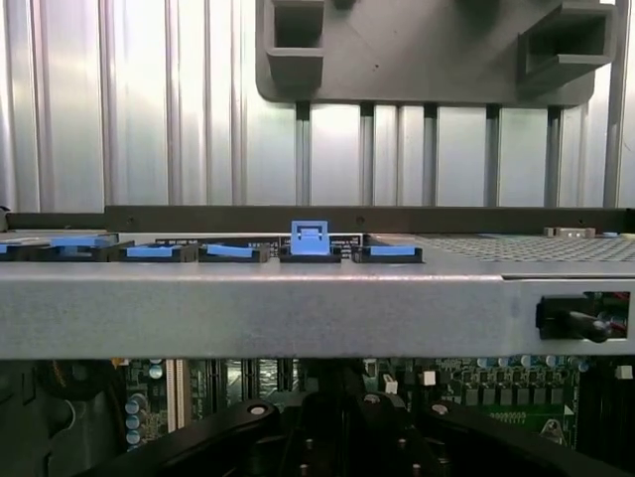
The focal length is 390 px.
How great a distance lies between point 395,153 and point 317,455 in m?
0.197

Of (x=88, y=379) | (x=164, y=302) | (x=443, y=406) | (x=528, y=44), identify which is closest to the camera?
(x=164, y=302)

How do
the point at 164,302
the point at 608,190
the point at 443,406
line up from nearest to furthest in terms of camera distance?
the point at 164,302 < the point at 443,406 < the point at 608,190

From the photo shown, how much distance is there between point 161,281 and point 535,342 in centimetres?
7.6

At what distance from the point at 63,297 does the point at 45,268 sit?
0.044ft

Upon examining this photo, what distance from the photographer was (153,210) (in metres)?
0.227

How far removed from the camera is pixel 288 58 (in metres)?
0.198

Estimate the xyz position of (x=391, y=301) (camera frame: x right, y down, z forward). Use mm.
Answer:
(15, 12, 77)

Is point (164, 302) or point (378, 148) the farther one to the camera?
point (378, 148)

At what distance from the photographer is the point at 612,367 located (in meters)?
0.225

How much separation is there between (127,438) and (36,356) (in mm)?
182

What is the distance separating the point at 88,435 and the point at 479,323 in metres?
0.216

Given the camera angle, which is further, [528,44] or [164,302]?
[528,44]

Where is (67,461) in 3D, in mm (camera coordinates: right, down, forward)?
(-121, 106, 188)

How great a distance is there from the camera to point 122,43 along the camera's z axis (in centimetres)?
23.2

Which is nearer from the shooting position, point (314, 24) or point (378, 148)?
point (314, 24)

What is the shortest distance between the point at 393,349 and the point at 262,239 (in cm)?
15.8

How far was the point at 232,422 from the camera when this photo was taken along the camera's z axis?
93 mm

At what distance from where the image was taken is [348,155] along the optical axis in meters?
0.242

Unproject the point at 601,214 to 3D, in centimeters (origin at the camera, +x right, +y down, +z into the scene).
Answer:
(17.2, -1.7, 23.2)

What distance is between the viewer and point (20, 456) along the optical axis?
0.517 ft

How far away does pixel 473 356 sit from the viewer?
79mm

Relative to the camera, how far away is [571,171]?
0.814 ft
